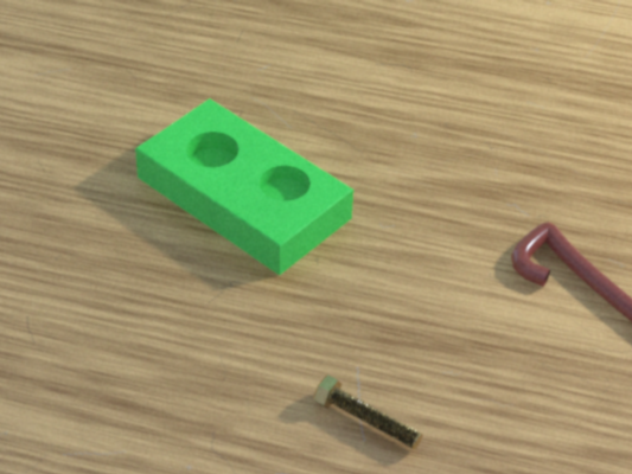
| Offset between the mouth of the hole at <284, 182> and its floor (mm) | 7 |
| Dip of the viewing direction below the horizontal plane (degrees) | 46 |
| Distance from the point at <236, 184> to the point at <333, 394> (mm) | 94 |
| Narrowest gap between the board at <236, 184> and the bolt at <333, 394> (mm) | 52 |
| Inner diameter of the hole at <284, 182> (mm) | 18 |
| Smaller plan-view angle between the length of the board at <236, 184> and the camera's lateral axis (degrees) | 42 |
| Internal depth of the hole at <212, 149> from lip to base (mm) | 8 |
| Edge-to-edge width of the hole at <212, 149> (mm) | 19 |
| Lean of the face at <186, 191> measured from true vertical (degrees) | 1 |
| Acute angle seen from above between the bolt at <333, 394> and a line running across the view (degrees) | 34 |
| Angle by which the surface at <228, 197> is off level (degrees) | 0 |
